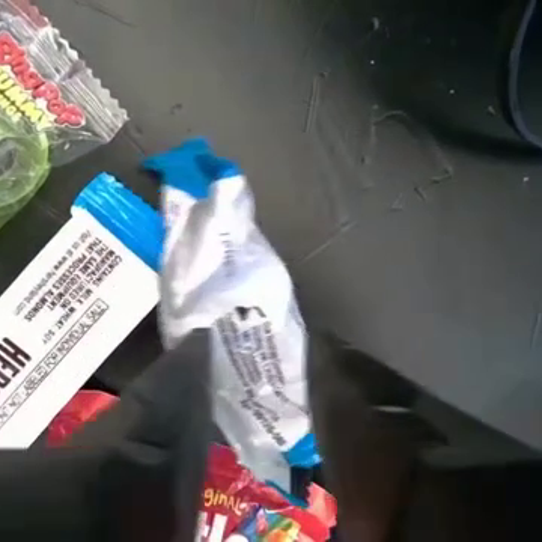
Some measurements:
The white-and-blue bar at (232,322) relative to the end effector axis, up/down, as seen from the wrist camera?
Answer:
0.7cm up
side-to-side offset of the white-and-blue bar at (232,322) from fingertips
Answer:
0.7cm to the left
